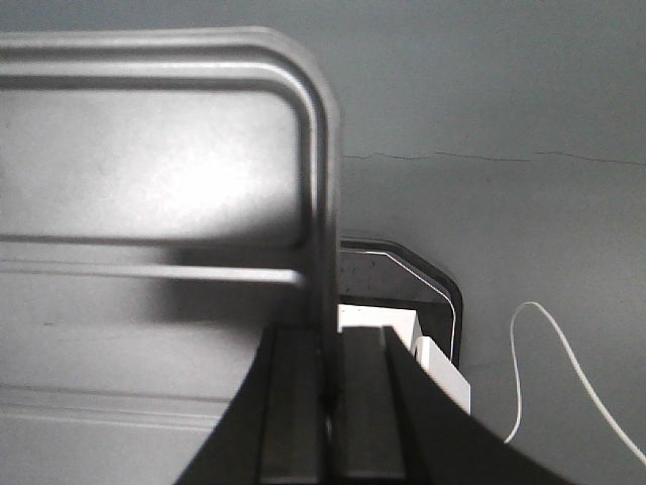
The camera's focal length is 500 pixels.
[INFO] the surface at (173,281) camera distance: 0.13 m
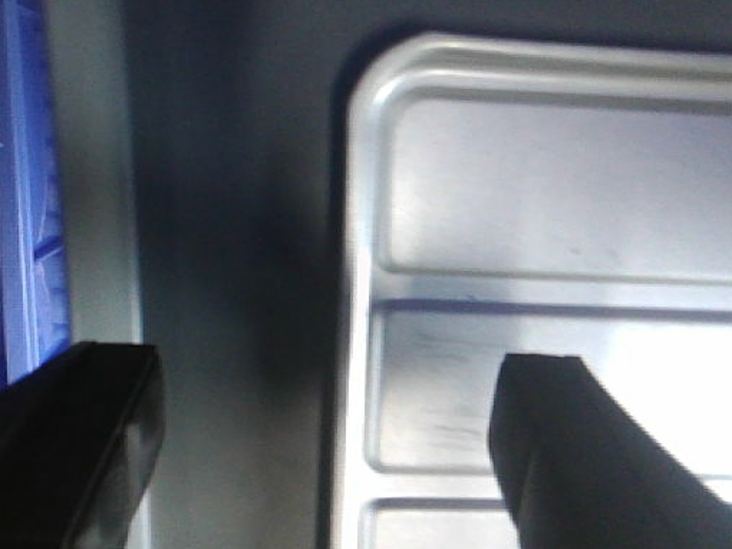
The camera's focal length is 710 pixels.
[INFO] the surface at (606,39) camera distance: 0.14 m
